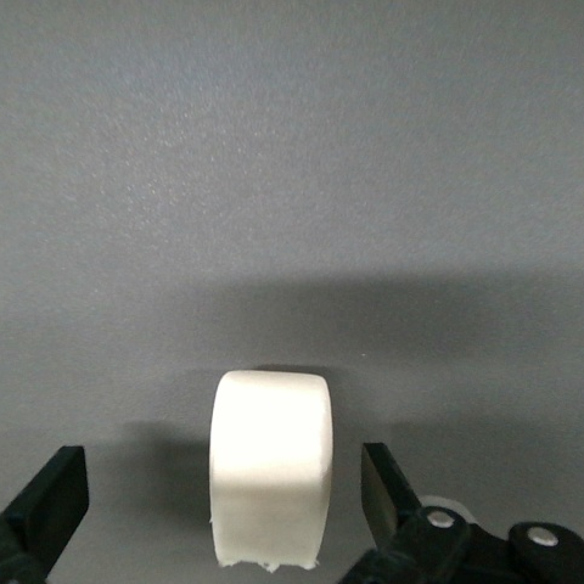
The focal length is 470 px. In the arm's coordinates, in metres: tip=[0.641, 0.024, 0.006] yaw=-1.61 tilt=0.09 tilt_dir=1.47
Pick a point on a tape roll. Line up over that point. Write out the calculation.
Tape roll: pixel (271, 481)
Where the gripper would land: (226, 475)
Offset right in the image ≈ 0.018 m
Offset up in the image ≈ 0.010 m
Image right, in the arm's axes = (cos(yaw), sin(yaw)) = (cos(-1.61), sin(-1.61)) = (-0.039, -0.999)
Image up, in the arm's axes = (-sin(yaw), cos(yaw)) = (0.999, -0.039)
Move = offset right · image right + offset up · image up = 0.018 · (-0.039, -0.999) + 0.010 · (0.999, -0.039) = (0.009, -0.018) m
New position = tip + move = (0.641, 0.024) + (0.009, -0.018) = (0.650, 0.006) m
Length of the move = √(0.009² + (-0.018)²) = 0.02012 m
Lined up before the move (within 0.02 m)? 0.02012 ≥ 0.02, so no
